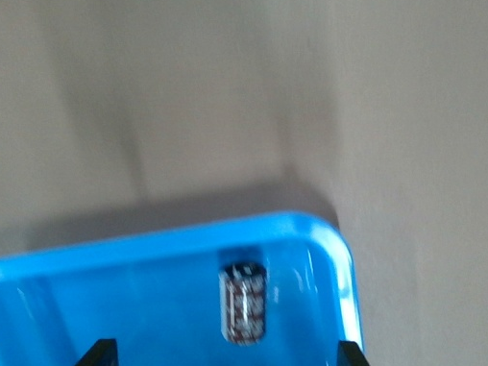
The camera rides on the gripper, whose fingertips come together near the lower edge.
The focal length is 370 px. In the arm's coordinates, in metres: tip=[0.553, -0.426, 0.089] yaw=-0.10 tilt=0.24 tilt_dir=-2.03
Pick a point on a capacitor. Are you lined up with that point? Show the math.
Capacitor: pixel (243, 301)
Where the gripper would land: (243, 288)
Error right in the picture ≈ 0.000 m
Error up in the picture ≈ -0.009 m
Picture right, in the arm's axes = (cos(yaw), sin(yaw)) = (cos(-0.10), sin(-0.10)) = (0.995, -0.100)
Picture up, in the arm's axes = (-sin(yaw), cos(yaw)) = (0.100, 0.995)
Move = error right × picture right + error up × picture up = 0.000 × (0.995, -0.100) + (-0.009) × (0.100, 0.995) = (-0.001, -0.009) m
Goal = tip + move = (0.553, -0.426) + (-0.001, -0.009) = (0.552, -0.435) m
Distance to move = √((-0.001)² + (-0.009)²) = 0.009 m
Lined up (within 0.02 m)? 0.009 < 0.02, so yes
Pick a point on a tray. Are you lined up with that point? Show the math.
Tray: pixel (85, 303)
Where the gripper would land: (243, 288)
Error right in the picture ≈ -0.121 m
Error up in the picture ≈ -0.031 m
Picture right, in the arm's axes = (cos(yaw), sin(yaw)) = (cos(-0.10), sin(-0.10)) = (0.995, -0.100)
Picture up, in the arm's axes = (-sin(yaw), cos(yaw)) = (0.100, 0.995)
Move = error right × picture right + error up × picture up = -0.121 × (0.995, -0.100) + (-0.031) × (0.100, 0.995) = (-0.123, -0.019) m
Goal = tip + move = (0.553, -0.426) + (-0.123, -0.019) = (0.430, -0.445) m
Distance to move = √((-0.123)² + (-0.019)²) = 0.124 m
Lined up (within 0.02 m)? 0.124 ≥ 0.02, so no
